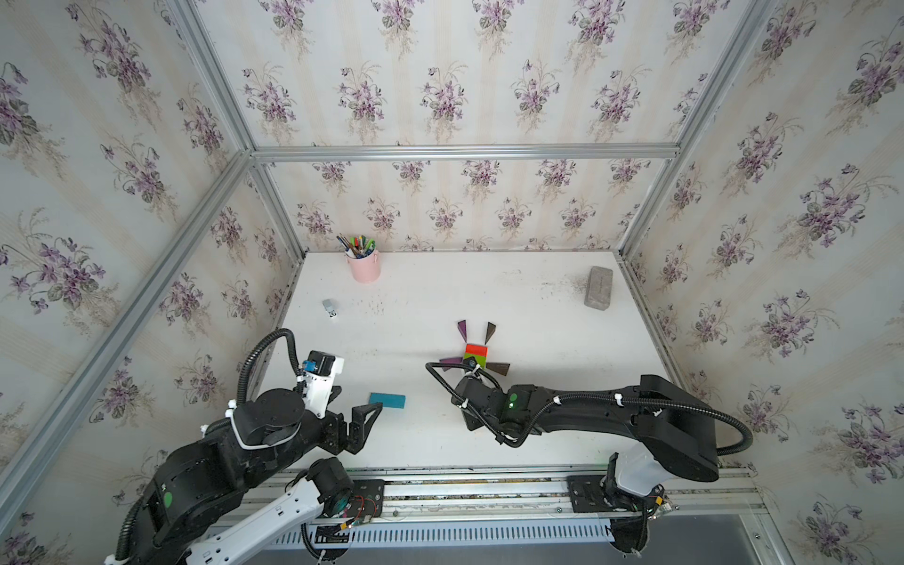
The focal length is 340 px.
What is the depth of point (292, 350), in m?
0.469
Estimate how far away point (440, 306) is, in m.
1.081
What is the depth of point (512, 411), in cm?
59.5
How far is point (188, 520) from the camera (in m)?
0.358
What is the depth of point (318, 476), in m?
0.647
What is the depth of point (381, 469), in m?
0.807
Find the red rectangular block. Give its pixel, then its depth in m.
(471, 349), 0.961 m
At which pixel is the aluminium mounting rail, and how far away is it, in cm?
(422, 494), 75.7 cm
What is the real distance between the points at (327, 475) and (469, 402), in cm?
30.2
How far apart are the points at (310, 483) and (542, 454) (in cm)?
50.4
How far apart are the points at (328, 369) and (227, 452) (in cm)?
15.2
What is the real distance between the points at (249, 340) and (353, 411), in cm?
62.1
